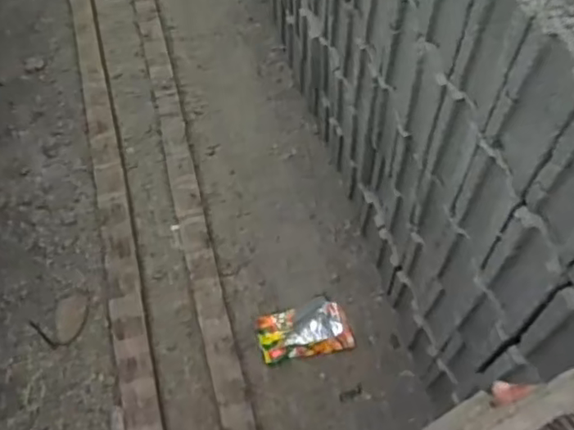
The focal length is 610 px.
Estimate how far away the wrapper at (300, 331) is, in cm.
142.4
